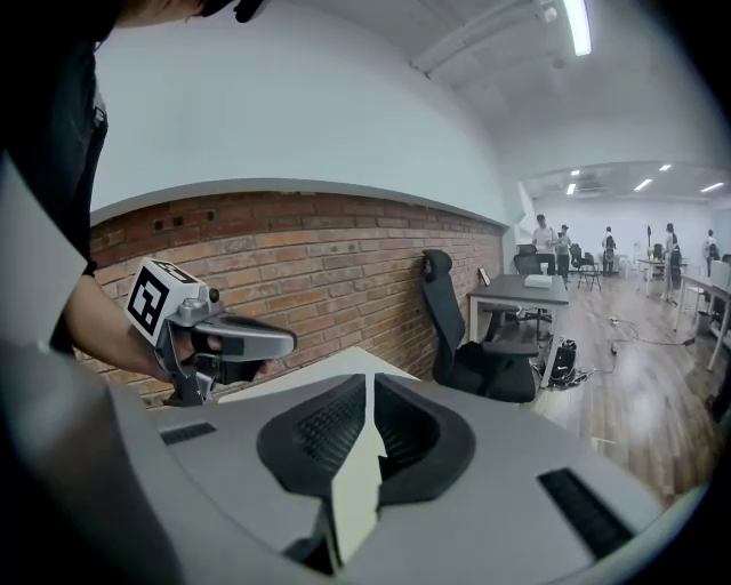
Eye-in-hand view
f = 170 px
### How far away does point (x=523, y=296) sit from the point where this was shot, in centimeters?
105.8 centimeters.

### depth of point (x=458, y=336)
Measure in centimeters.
98.5 centimeters.

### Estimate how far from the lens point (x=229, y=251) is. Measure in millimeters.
489 millimeters.

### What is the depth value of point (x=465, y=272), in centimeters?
138.4 centimeters.

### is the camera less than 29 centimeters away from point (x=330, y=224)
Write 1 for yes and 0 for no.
0

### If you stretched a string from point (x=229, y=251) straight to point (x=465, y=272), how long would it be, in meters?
1.593 meters.

